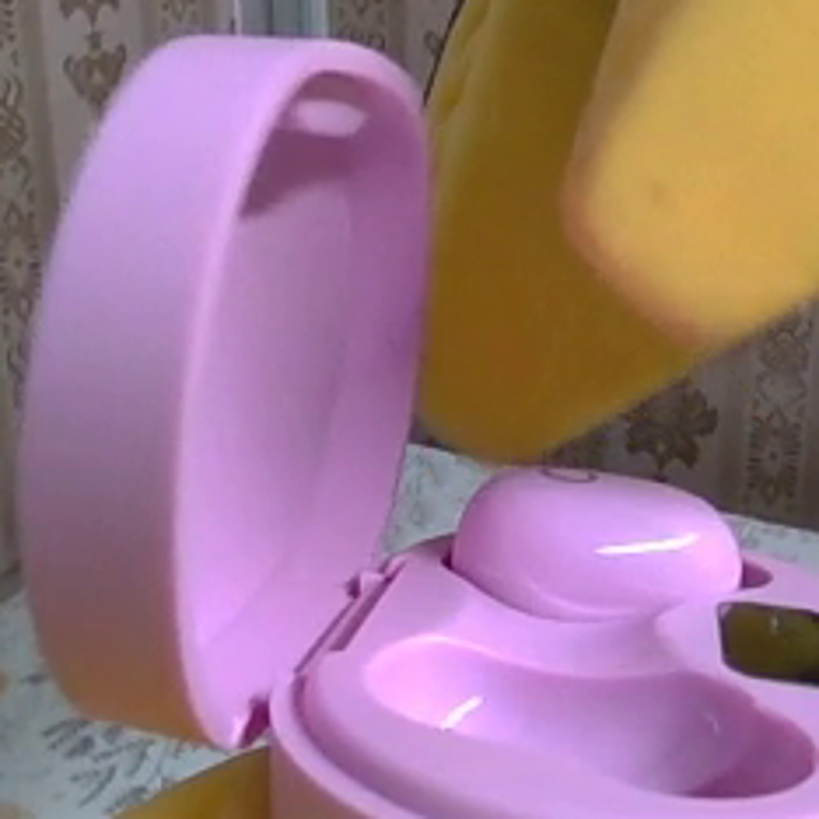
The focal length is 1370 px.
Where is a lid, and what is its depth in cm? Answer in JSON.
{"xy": [274, 337], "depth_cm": 9.5}
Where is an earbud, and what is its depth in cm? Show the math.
Pixel: (561, 540)
Edges: (453, 544), (736, 544)
Size in the image = 736 - 453 = 283 px
Real size ≈ 2.0 cm
Distance from the camera = focal length * real size / size in the image = 1370 * 2.0 / 283 = 9.7 cm
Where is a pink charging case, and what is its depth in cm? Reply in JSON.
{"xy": [617, 680], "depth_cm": 8.1}
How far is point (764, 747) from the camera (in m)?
0.07
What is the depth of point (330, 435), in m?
0.10
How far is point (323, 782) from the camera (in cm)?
6.6
